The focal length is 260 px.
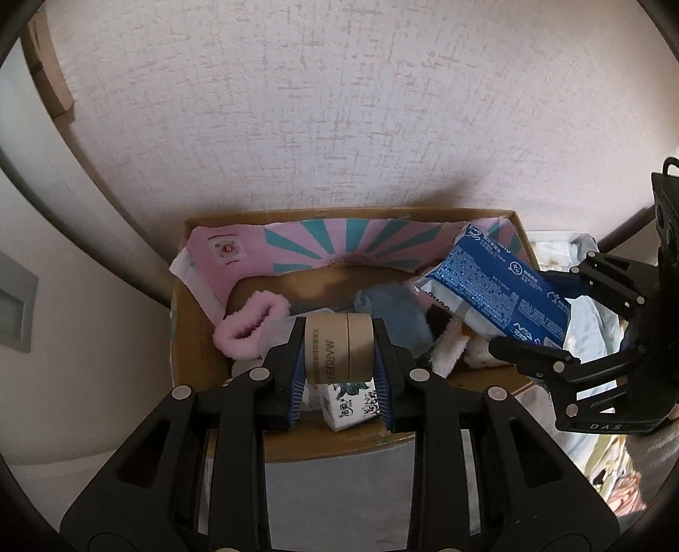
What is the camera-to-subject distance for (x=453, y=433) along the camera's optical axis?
53 mm

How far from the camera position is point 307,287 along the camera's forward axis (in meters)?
0.29

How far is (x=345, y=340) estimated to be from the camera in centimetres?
10.7

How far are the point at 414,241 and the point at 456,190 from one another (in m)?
0.07

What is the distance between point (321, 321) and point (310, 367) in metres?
0.02

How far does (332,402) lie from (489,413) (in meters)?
0.13

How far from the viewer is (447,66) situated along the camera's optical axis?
123 millimetres

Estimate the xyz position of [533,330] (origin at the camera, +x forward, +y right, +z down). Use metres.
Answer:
(0.138, 0.135, 0.036)

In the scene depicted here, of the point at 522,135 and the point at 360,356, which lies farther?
the point at 522,135

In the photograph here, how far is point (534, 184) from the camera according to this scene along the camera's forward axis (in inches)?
8.25

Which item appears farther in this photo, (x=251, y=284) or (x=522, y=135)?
(x=251, y=284)

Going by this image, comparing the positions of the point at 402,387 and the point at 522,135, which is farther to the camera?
the point at 522,135

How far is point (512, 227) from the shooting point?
0.25 m

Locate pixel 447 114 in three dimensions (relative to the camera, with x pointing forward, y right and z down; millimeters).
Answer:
(161, 87, -127)

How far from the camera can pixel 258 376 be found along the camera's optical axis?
0.251 ft

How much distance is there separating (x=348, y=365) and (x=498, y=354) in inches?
4.16

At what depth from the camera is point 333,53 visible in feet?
0.40

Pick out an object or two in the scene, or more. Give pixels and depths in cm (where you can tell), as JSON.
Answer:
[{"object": "pink paper liner", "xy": [323, 251]}, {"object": "box", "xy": [352, 442], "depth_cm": 15.0}, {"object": "white printed pack", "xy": [348, 404], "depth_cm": 16.8}, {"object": "tan jar", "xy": [340, 346], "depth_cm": 10.6}, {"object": "pink scrunchie", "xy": [251, 327]}]
